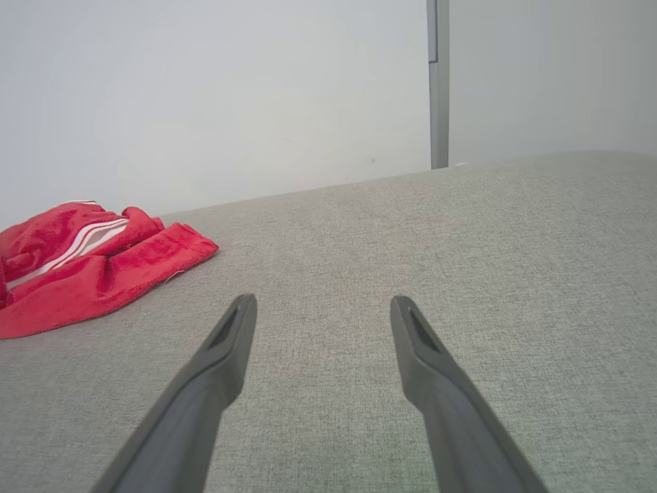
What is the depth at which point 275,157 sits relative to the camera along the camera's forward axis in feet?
2.021

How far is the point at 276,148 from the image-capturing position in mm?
608

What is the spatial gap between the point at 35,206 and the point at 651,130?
1.184 metres

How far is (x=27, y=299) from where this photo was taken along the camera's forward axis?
0.878ft

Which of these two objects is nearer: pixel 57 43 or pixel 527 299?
pixel 527 299

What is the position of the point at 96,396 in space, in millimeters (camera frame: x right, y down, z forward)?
(-146, 95, 206)

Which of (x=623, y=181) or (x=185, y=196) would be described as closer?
(x=623, y=181)

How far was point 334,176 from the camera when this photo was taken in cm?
63.3

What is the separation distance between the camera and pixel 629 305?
0.641 feet

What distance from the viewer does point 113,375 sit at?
216 mm

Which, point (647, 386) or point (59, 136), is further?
point (59, 136)

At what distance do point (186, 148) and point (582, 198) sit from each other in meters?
0.589

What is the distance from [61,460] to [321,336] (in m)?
0.161

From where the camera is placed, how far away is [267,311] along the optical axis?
0.237 meters

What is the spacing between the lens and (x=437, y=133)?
23.38 inches

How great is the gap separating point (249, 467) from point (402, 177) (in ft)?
1.103

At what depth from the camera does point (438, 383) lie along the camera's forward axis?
0.077 m

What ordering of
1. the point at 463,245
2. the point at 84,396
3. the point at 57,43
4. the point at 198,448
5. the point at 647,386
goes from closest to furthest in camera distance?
1. the point at 198,448
2. the point at 647,386
3. the point at 84,396
4. the point at 463,245
5. the point at 57,43

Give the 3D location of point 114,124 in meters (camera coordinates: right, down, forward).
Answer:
(-0.382, -0.217, 0.585)

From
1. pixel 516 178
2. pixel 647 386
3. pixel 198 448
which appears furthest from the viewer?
pixel 516 178

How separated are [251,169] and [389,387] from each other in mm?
529

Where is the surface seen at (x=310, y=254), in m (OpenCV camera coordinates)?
(-0.015, 0.007, 0.285)

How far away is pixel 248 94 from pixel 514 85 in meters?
0.442
